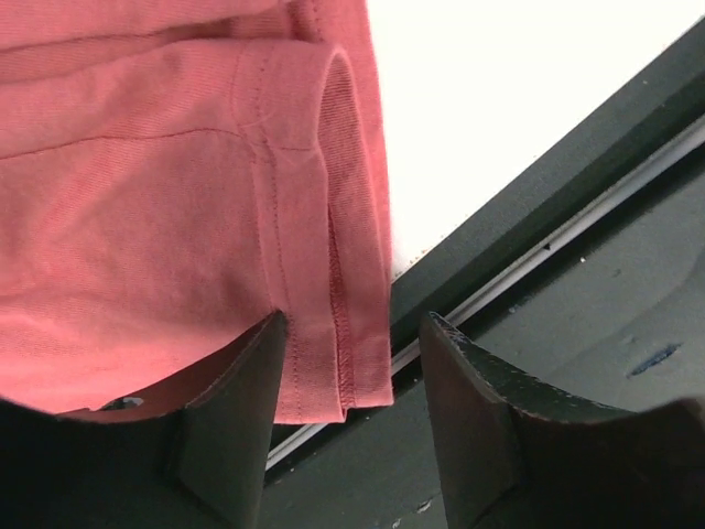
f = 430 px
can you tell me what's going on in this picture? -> a dark two-fingered gripper is positioned around the hemmed corner of a folded pinkish-red cloth lying over a white surface and its dark edge.
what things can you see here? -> there's a pinkish-red piece of fabric, two dark gripper fingers, a white surface, and a dark frame with a light grey strip along it.
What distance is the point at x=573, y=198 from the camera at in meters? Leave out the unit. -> 0.137
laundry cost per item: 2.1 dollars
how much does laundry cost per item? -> it costs 2.1 dollars per item.
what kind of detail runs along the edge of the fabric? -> there are lines of stitching running along the hem.
